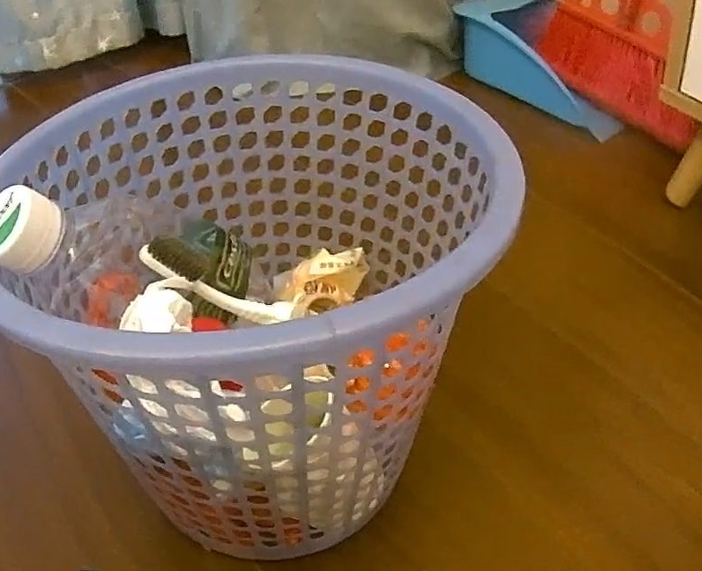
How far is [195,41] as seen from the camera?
2.918 ft

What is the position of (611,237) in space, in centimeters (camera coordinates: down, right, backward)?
(-5.4, 24.9, -61.5)

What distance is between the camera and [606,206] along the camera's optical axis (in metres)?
0.656

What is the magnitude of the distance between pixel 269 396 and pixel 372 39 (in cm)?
69.8

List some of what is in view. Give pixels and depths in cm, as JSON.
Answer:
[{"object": "red broom", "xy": [615, 47], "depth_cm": 78.5}, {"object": "lilac perforated basket", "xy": [243, 341], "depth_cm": 19.7}]

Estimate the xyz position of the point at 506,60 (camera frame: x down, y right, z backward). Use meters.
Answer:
(-0.293, 0.202, -0.818)

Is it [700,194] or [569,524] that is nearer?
[569,524]

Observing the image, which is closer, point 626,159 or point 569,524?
point 569,524

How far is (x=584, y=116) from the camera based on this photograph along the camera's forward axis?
77.7 cm

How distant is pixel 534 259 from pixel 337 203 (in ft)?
0.875

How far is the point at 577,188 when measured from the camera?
2.229ft

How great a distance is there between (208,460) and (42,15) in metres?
0.867

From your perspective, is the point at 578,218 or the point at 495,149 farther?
the point at 578,218

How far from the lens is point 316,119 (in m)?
0.368

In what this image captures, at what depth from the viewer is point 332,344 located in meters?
0.198

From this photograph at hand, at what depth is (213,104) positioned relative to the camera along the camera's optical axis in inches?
14.52

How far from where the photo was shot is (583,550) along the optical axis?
1.199 ft

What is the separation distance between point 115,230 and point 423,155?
0.517ft
